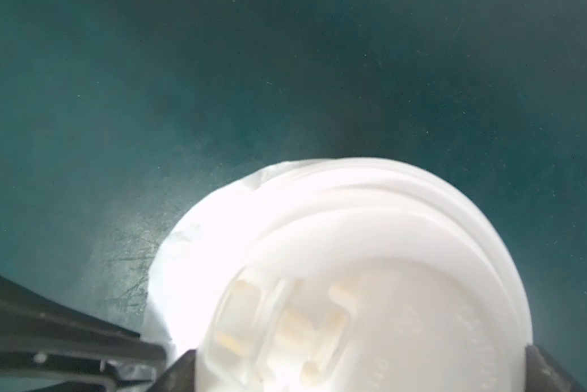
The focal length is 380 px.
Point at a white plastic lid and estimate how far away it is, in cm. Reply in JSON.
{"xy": [361, 351], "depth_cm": 8.9}
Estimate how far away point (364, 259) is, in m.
0.093
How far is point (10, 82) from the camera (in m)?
0.281
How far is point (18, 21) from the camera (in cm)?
28.1
